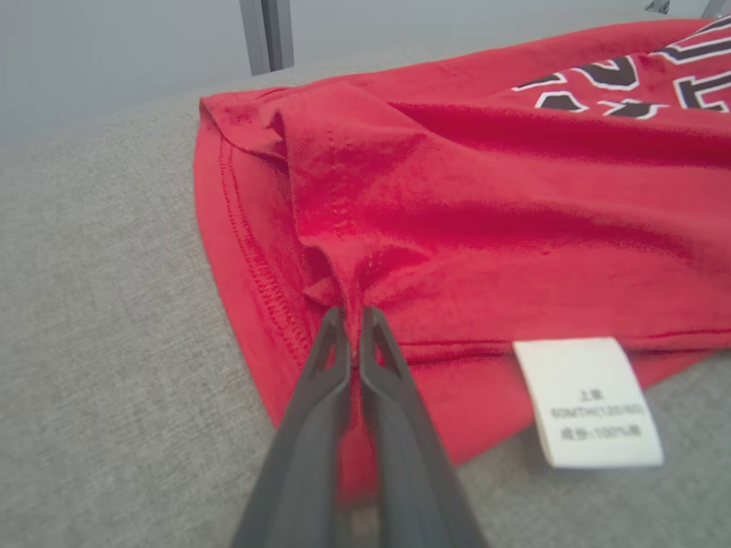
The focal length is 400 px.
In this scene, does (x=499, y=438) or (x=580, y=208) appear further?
(x=580, y=208)

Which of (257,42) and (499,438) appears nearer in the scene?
(499,438)

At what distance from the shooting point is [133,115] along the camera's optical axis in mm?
229

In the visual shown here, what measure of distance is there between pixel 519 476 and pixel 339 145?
0.099 metres

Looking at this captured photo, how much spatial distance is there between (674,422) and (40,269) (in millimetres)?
200

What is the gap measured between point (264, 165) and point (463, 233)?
0.303ft

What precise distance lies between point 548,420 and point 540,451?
16 mm

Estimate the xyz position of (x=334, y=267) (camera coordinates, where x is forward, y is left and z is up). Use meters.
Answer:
(0.106, 0.009, 0.002)

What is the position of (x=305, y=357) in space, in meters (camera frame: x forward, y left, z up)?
(0.108, 0.016, -0.022)

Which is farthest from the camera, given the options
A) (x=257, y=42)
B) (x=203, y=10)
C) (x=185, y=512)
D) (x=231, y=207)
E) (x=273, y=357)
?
(x=257, y=42)

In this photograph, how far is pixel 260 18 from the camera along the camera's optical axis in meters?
0.482

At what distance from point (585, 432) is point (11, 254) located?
18.7 cm

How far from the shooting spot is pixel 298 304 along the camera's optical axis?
0.119 m

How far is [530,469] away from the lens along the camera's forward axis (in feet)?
0.316

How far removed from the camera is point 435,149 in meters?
0.121

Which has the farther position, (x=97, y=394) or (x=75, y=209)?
(x=75, y=209)

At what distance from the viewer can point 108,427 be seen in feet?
0.321

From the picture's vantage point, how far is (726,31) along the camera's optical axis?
0.206 metres

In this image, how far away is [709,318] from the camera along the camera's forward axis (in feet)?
0.362

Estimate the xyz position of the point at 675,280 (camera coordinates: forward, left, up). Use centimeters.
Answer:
(11.3, -8.8, -0.2)

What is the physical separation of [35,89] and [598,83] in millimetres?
502

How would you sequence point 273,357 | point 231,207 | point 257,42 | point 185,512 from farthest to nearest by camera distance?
point 257,42
point 231,207
point 273,357
point 185,512

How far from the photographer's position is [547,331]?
103 mm
